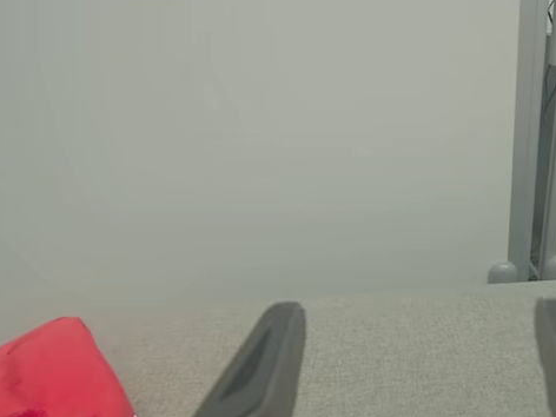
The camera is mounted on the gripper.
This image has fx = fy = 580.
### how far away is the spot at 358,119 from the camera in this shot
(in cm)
69.4 cm

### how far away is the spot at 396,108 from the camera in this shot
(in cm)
68.0 cm

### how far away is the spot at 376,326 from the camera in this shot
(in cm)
41.5 cm

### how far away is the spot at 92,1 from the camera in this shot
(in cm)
70.3 cm

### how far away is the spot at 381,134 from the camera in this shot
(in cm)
69.5 cm

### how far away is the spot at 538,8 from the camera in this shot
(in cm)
61.6 cm

